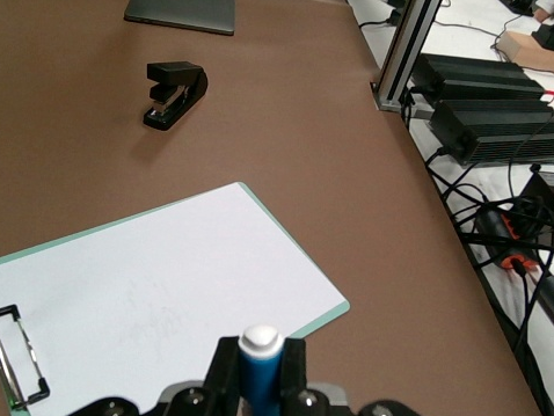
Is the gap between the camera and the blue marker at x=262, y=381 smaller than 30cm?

yep

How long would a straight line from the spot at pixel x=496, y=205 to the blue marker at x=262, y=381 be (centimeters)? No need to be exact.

53cm

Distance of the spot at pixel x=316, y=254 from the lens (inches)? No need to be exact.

21in

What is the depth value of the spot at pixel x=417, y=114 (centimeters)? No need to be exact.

83cm

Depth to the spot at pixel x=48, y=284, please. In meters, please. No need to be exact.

0.43m

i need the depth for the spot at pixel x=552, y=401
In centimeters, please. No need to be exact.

45cm

